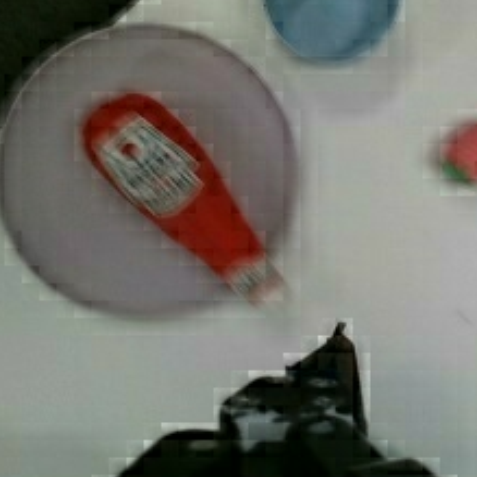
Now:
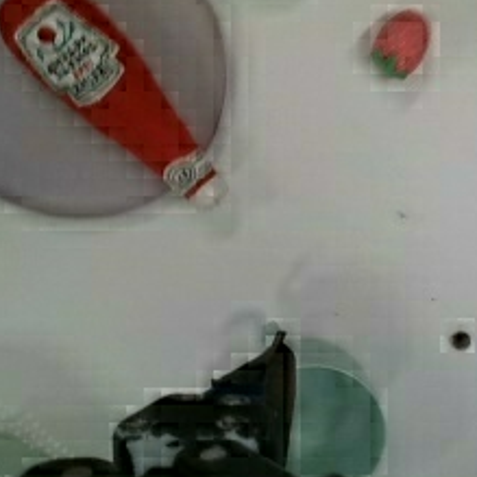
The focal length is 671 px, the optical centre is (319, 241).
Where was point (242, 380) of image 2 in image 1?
on the gripper
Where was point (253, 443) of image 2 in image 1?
on the gripper
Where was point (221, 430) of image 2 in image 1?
on the gripper
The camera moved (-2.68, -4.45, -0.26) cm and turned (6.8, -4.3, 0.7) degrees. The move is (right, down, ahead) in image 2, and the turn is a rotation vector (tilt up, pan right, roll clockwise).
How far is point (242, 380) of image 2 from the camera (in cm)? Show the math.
Same point in image 1: it moves with the camera, so can't triangulate
Depth ≈ 13.3 cm
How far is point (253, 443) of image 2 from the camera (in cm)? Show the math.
Same point in image 1: it moves with the camera, so can't triangulate
Depth ≈ 10.9 cm
